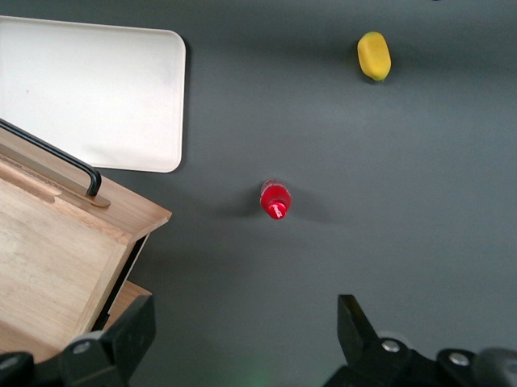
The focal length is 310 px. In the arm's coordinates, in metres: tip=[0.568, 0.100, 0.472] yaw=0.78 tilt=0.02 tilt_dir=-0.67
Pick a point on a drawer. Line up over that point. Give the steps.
Drawer: at (48, 258)
Going straight down, the gripper lands at: (258, 183)
Error right in the image: about -0.297 m
Error up in the image: about -0.076 m
Image right, in the arm's axes = (cos(yaw), sin(yaw)) = (cos(0.78), sin(0.78)) = (0.711, 0.703)
Image up, in the arm's axes = (-sin(yaw), cos(yaw)) = (-0.703, 0.711)
Move = error right * image right + error up * image up = -0.297 * (0.711, 0.703) + (-0.076) * (-0.703, 0.711) = (-0.158, -0.263) m
Target = tip + move = (0.568, 0.100) + (-0.158, -0.263) = (0.410, -0.163) m
Distance to move = sqrt((-0.158)^2 + (-0.263)^2) = 0.307 m
Lined up already (within 0.02 m)? 0.307 >= 0.02, so no
